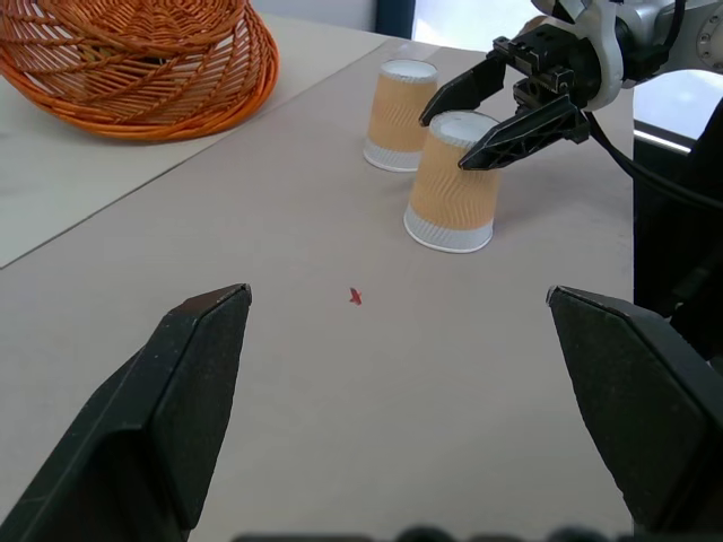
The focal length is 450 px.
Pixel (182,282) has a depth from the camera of 28.6 centimeters.
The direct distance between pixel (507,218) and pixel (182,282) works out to 25.0 centimeters.
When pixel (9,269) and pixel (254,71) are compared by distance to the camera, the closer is pixel (9,269).
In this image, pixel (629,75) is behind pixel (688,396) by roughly 24.0 centimeters.
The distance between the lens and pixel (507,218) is 35.9 centimeters.
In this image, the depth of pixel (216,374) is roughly 7.9 centimeters.
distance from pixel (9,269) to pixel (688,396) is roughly 35.8 centimeters
